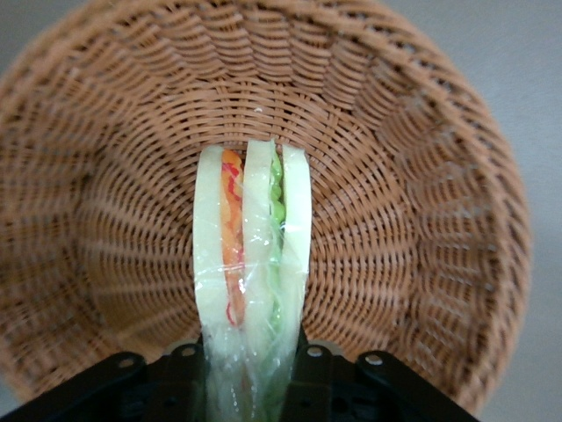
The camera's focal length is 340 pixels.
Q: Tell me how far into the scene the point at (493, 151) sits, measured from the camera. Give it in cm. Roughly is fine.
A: 15 centimeters
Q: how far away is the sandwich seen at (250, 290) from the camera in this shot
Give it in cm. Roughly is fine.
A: 13 centimeters
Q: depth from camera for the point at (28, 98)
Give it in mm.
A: 163 millimeters
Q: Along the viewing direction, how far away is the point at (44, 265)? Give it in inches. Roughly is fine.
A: 8 inches
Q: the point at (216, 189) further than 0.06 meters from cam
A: Yes
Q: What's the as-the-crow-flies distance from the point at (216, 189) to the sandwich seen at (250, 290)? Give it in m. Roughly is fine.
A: 0.04 meters
